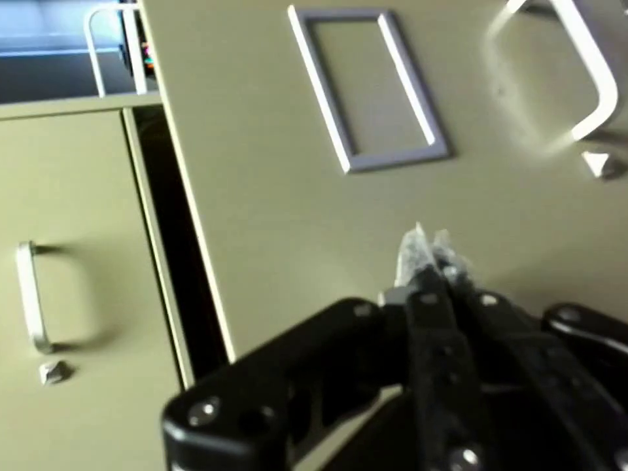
The distance from the camera to point column 103, row 401 comes out to 408 mm.
The distance from the camera to point column 496, row 338 comes out to 105 mm.
The z-distance from the camera to point column 540, row 367 is 91 mm.
Of point column 34, row 148 and point column 425, row 286, the camera is closer to point column 425, row 286.
The nearer to the camera, of point column 242, row 443 and point column 108, row 234, is point column 242, row 443.
